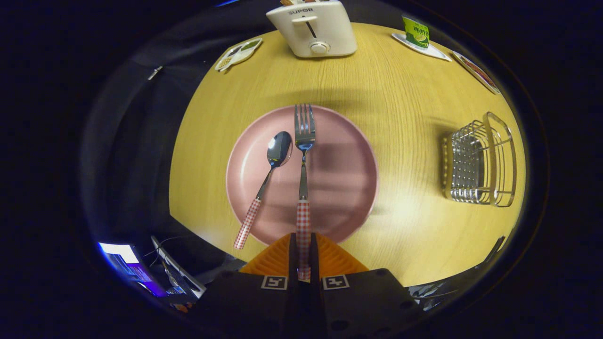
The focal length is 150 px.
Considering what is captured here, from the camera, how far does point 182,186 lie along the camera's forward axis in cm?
31.4

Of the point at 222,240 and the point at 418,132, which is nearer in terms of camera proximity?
the point at 418,132

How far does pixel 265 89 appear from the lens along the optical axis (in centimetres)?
25.3

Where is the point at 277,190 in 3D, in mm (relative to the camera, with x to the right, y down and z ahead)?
(-38, 24, 210)

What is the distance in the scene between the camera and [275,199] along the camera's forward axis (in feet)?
0.687

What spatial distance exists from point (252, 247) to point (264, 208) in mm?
87

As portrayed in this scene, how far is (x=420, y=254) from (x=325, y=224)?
145 millimetres

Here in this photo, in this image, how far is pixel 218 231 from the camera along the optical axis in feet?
0.825

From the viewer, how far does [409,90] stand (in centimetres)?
16.8

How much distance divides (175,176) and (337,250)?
0.474 metres

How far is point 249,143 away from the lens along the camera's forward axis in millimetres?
222

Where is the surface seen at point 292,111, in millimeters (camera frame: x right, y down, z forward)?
(-18, -105, 204)

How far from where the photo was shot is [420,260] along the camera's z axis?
0.431 feet

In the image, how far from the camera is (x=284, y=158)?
21.0 centimetres

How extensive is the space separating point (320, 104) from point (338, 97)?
0.032 metres

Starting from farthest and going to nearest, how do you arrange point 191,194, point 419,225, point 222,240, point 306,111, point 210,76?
point 210,76 → point 191,194 → point 222,240 → point 306,111 → point 419,225

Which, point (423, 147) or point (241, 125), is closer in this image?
point (423, 147)
